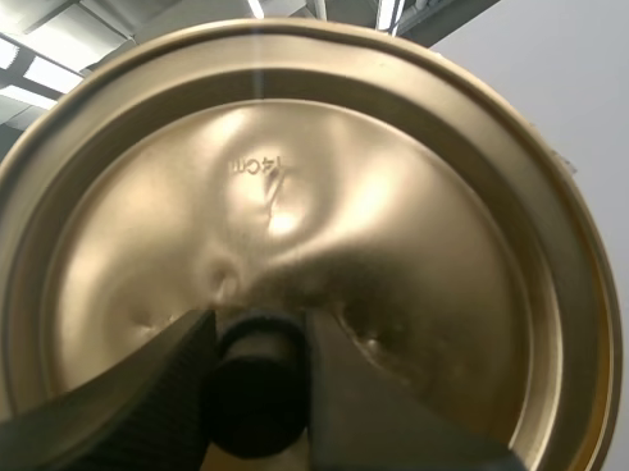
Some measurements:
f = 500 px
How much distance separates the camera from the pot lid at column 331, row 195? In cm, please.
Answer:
13.5 cm
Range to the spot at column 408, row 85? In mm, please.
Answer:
129 mm
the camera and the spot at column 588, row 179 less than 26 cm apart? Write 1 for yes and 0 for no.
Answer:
0
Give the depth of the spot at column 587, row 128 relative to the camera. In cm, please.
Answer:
38.0 cm
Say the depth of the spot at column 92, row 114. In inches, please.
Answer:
5.1 in
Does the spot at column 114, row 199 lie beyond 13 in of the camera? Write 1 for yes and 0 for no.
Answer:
0
